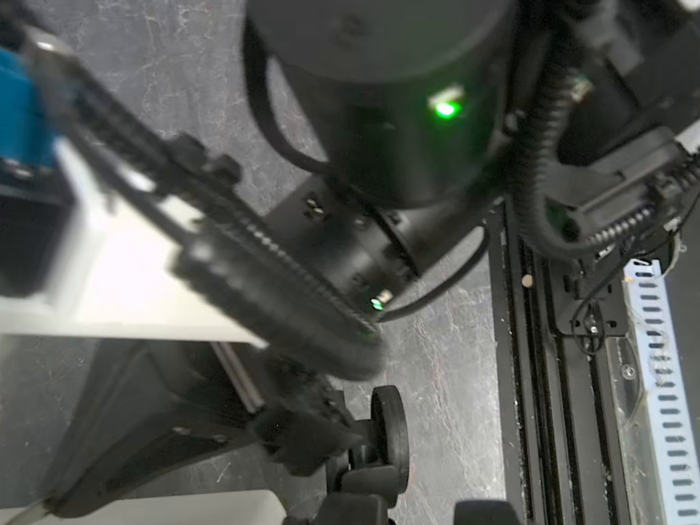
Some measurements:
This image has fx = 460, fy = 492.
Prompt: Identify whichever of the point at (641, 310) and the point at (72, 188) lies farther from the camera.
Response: The point at (641, 310) lies farther out.

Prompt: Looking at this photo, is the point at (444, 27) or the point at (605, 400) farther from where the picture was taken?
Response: The point at (605, 400) is the more distant one.

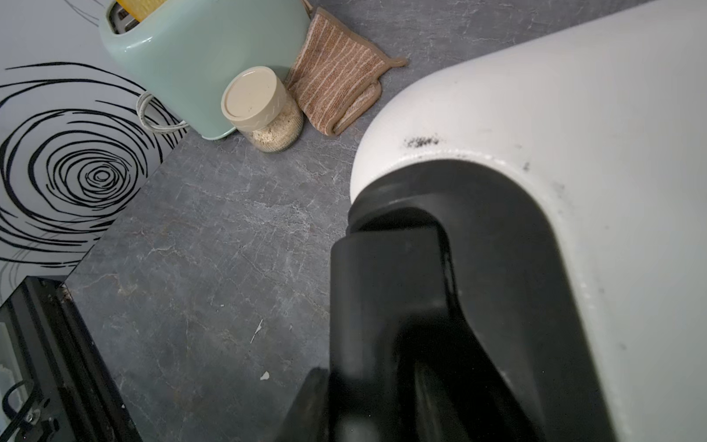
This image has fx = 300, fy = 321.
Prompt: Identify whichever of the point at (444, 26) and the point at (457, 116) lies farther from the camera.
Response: The point at (444, 26) lies farther out.

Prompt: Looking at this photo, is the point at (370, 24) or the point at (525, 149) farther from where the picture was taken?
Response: The point at (370, 24) is the more distant one.

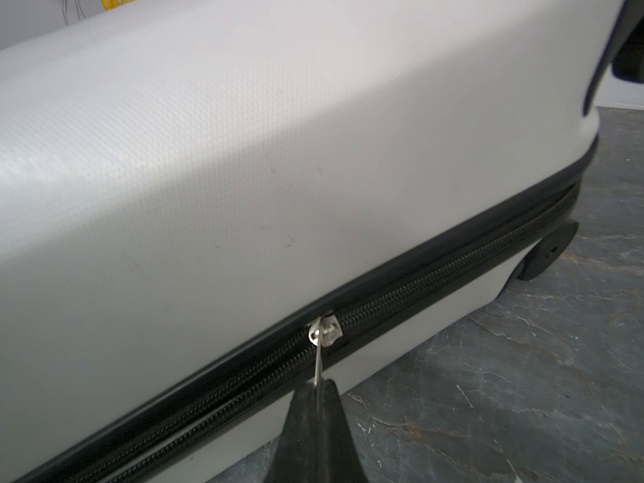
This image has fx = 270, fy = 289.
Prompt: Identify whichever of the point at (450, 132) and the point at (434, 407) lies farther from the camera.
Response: The point at (434, 407) lies farther out.

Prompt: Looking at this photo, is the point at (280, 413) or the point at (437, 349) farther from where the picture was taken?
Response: The point at (437, 349) is the more distant one.

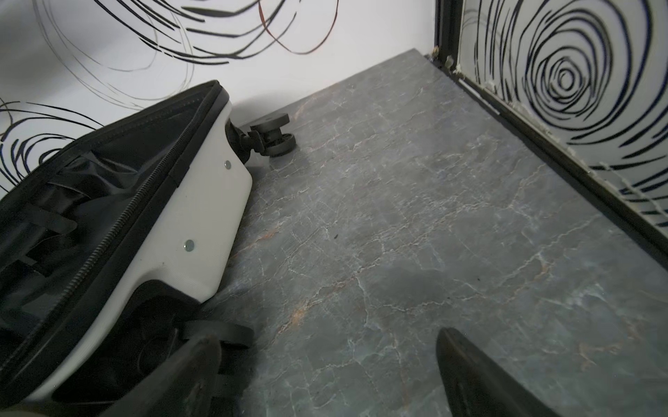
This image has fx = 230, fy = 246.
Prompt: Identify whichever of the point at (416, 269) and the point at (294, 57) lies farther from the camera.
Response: The point at (294, 57) lies farther out.

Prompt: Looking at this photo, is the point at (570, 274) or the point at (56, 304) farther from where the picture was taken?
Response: The point at (570, 274) is the more distant one.

